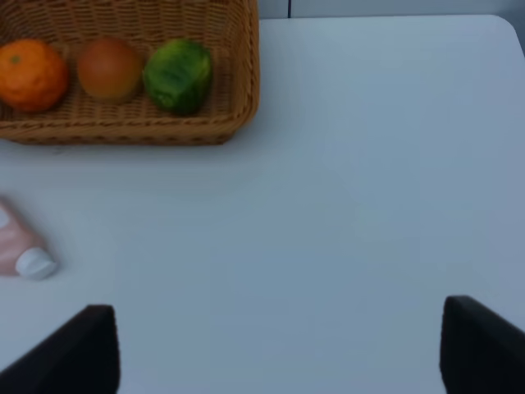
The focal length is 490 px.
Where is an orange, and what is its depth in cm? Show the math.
Location: (34, 71)
Endpoints: (34, 39), (34, 111)
Size in the image = 111 - 39 = 72 px
Physical size ~ 7.0 cm
Distance = focal length * physical size / size in the image = 490 * 7.0 / 72 = 47.6 cm
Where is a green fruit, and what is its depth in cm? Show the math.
Location: (177, 71)
Endpoints: (166, 109), (189, 40)
Size in the image = sqrt((189 - 166)**2 + (109 - 40)**2) = 73 px
Physical size ~ 7.3 cm
Distance = focal length * physical size / size in the image = 490 * 7.3 / 73 = 49.0 cm
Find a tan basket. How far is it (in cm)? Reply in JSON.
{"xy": [225, 25], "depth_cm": 54.8}
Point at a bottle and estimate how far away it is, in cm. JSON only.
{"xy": [25, 258], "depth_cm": 42.7}
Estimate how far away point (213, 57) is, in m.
0.553
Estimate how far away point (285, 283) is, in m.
0.437
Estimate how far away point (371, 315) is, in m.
0.421
